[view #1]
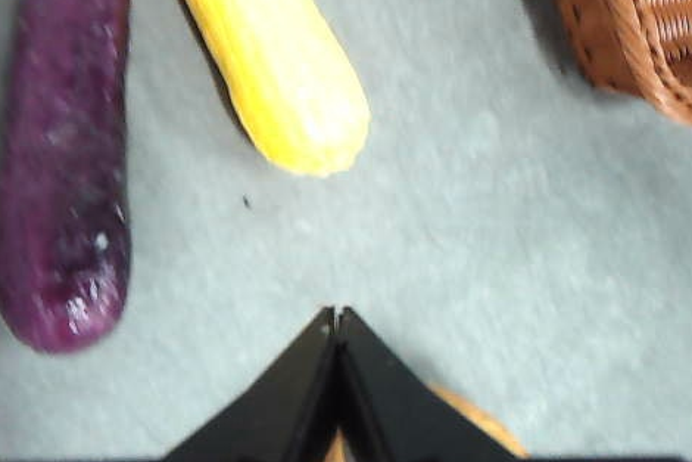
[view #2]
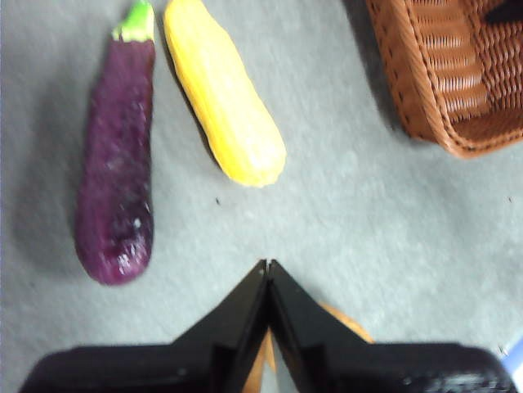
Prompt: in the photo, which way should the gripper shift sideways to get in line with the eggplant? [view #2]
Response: Left.

